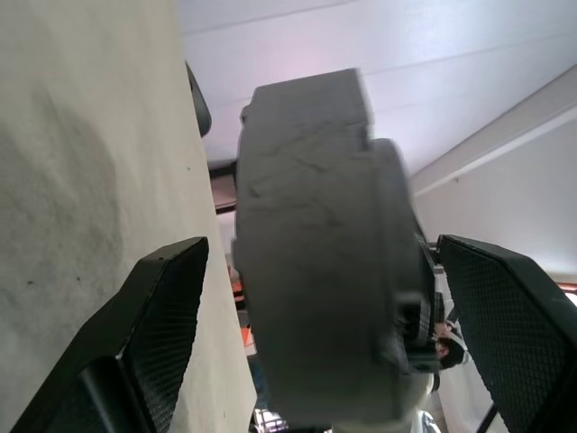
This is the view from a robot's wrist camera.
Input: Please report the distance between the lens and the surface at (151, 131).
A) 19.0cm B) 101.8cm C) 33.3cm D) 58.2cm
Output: C
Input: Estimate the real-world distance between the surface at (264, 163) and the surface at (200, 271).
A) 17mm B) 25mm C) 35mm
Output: C
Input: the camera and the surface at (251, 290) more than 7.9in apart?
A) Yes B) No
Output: B
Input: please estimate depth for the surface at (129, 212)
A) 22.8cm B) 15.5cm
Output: A
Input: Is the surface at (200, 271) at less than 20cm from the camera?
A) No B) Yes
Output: B
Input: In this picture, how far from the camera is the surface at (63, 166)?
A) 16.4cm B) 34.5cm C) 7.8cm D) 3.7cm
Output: A
